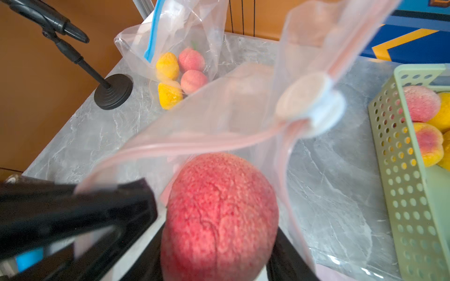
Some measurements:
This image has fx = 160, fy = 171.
Query: Measuring x from the photo's centre, increasing to the left, is the green basket at (405,169)'s horizontal error positive or negative?
Result: negative
Query: Moving the green basket at (405,169) which way, left or right, would make it less off-centre in the picture?
Result: left
